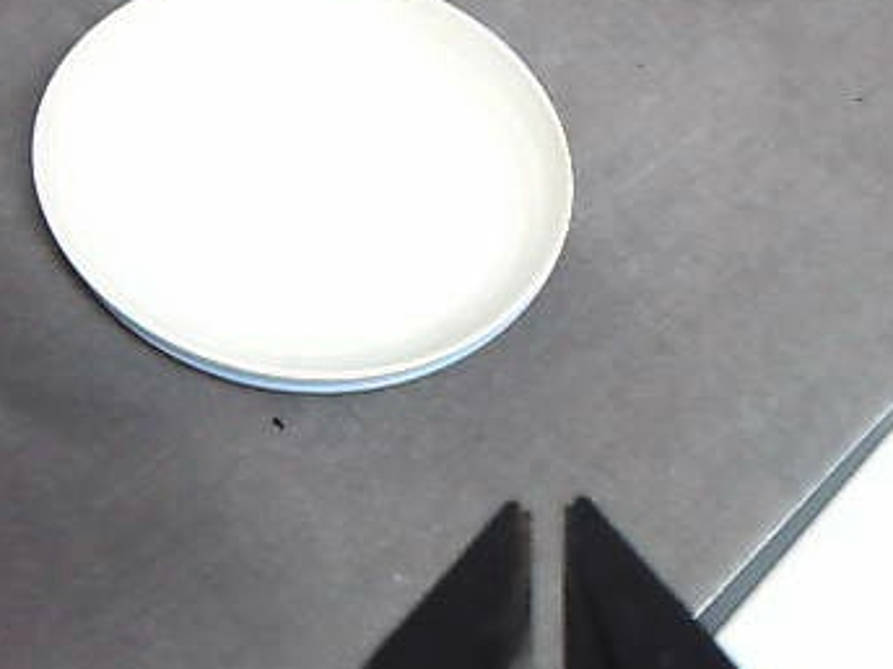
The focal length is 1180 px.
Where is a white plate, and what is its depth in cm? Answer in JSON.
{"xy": [302, 167], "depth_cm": 47.6}
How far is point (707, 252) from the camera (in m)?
0.505
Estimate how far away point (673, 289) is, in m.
0.492
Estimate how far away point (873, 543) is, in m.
0.449
